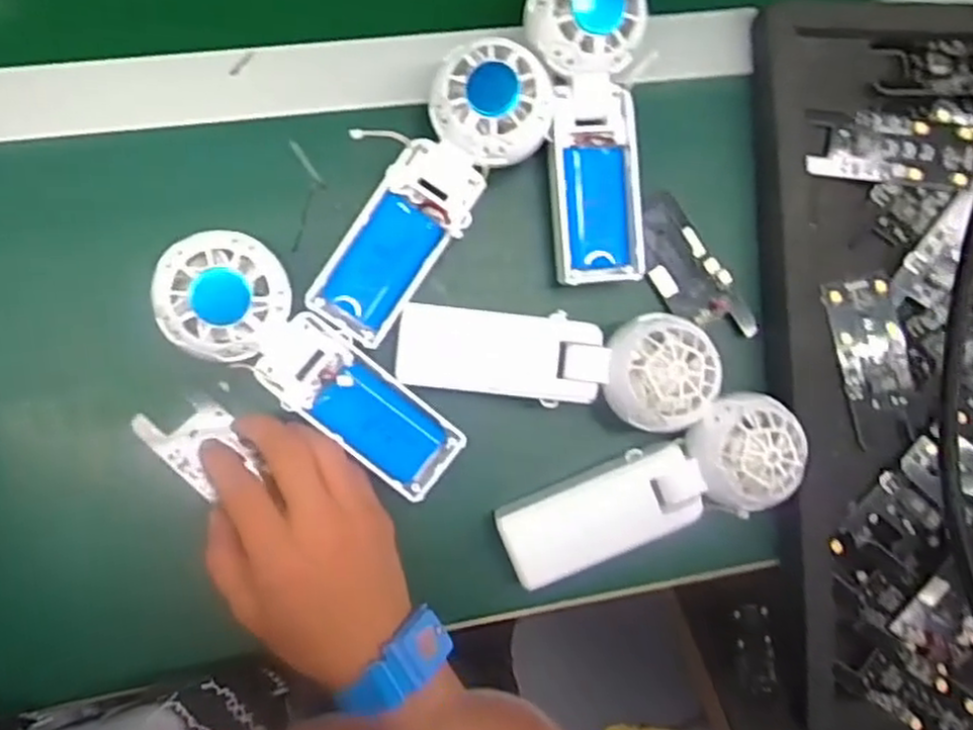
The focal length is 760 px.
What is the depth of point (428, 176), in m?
0.386
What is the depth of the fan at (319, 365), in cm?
38.7
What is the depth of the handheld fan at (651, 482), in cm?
40.8
